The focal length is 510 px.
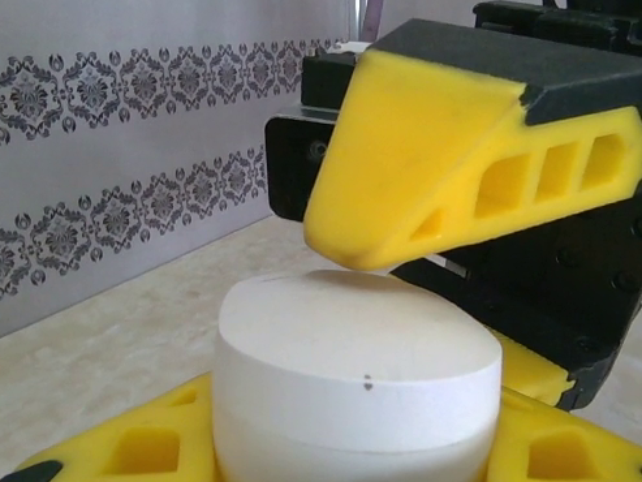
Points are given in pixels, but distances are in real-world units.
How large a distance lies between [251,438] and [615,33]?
118mm

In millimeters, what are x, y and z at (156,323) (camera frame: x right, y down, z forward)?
(-153, 77, 489)

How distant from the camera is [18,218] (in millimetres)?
465

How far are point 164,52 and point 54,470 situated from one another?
55.4cm

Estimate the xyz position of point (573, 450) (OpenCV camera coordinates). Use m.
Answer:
(0.032, 0.026, 0.064)

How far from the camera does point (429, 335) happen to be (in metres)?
0.064

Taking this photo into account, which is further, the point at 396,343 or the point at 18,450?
the point at 18,450

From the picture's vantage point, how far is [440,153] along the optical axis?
0.077m

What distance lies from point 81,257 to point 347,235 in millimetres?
503

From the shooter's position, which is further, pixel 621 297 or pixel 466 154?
pixel 621 297

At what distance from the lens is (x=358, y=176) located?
8.4 cm

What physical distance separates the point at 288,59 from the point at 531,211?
672mm

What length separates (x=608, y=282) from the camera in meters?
0.131

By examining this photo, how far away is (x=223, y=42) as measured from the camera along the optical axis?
0.607 m

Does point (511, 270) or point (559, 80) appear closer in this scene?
point (559, 80)

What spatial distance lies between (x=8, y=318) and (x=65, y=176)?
0.454ft

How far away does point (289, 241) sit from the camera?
655mm

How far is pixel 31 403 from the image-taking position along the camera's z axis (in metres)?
0.392

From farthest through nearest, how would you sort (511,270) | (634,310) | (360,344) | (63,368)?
(63,368) > (511,270) > (634,310) > (360,344)

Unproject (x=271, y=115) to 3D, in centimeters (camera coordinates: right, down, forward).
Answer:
(-6.8, -17.3, 70.4)

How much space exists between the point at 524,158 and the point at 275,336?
0.049 metres

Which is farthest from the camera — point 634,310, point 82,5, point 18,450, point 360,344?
point 82,5

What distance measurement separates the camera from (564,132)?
3.18 inches
